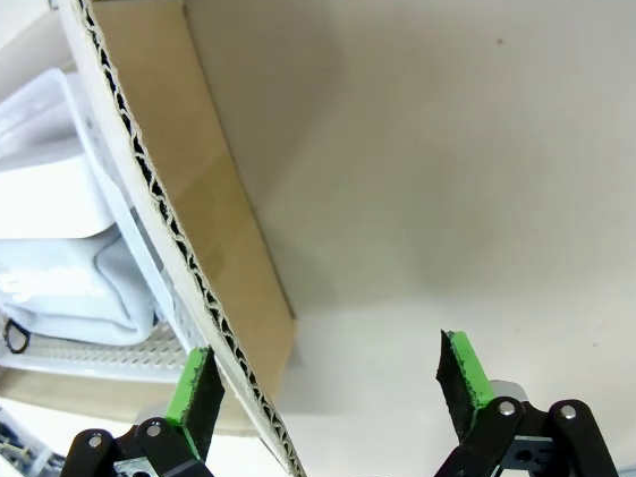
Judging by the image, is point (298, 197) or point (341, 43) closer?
point (341, 43)

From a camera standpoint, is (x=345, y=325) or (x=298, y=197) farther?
(x=345, y=325)

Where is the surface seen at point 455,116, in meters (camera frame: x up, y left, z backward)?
(0.070, -0.078, -0.221)

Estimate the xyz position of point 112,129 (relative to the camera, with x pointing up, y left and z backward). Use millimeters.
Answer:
(27, 49, -89)

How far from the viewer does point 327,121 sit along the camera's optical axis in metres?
0.237

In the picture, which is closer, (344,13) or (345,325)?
(344,13)

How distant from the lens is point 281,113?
239mm

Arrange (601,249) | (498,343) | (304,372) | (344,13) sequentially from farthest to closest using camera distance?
(304,372)
(498,343)
(601,249)
(344,13)

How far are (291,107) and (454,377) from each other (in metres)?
0.178

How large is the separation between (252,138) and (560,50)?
7.58 inches

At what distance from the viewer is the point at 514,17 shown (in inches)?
7.25

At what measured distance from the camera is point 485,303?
28.2 cm

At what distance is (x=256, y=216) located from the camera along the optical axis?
0.280 meters

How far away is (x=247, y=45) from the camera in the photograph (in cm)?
22.0

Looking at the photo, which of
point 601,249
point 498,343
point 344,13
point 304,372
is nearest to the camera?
point 344,13

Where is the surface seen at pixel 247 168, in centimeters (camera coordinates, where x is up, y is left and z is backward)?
(4.6, 4.5, -26.2)

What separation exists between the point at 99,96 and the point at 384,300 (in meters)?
0.246

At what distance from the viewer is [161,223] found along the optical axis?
103mm

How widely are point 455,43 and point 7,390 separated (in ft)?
1.658

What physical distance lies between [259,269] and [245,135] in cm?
8.9

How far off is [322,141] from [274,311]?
12.4cm

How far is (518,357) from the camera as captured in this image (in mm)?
305

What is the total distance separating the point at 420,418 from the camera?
1.199ft
